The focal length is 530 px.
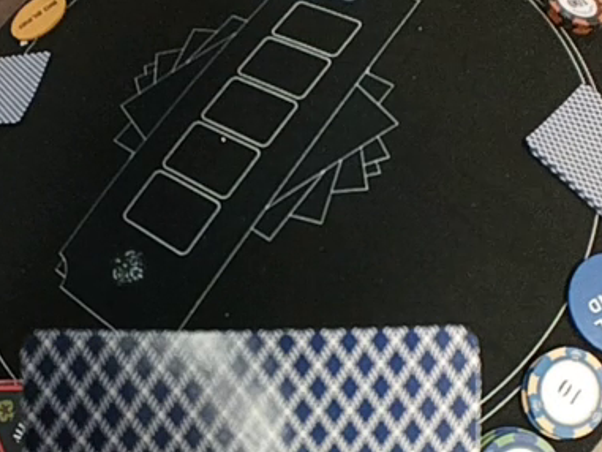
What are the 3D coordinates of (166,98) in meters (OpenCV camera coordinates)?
(-0.078, -0.076, 0.302)

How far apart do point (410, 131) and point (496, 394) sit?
0.137m

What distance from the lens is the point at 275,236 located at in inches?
10.09

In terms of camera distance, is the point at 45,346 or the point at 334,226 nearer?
the point at 45,346

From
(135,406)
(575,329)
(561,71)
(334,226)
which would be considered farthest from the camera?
(561,71)

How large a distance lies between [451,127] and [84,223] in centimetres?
20.3

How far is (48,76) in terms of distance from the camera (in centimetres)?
32.9

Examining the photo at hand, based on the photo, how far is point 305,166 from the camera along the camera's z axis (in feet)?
0.887

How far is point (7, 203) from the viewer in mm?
290

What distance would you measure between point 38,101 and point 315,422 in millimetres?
332

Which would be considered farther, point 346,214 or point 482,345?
point 346,214

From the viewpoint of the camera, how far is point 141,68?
1.037 ft

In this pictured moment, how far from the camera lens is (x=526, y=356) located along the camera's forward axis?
21.7cm

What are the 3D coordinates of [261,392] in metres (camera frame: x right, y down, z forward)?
(-0.005, 0.020, 0.061)

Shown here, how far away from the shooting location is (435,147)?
0.265 meters

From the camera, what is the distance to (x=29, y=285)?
0.868 feet

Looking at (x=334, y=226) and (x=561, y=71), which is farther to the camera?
(x=561, y=71)

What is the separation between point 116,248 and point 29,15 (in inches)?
9.15

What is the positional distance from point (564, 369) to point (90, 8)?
377 millimetres

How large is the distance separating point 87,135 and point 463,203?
0.216 metres

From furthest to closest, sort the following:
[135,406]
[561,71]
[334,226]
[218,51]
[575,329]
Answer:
[218,51]
[561,71]
[334,226]
[575,329]
[135,406]

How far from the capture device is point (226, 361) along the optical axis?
61mm

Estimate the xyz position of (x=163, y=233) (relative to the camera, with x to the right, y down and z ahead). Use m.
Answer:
(-0.070, 0.003, 0.266)
